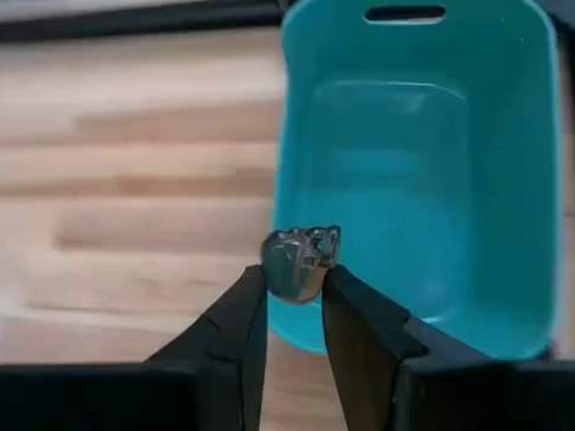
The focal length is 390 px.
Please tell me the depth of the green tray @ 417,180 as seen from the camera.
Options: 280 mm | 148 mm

280 mm

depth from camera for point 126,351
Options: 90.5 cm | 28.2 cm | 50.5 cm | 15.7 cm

28.2 cm

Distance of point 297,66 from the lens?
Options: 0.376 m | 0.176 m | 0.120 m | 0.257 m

0.257 m

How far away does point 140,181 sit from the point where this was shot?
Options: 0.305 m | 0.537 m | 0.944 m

0.305 m

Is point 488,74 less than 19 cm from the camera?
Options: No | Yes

No

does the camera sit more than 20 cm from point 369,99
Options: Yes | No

Yes

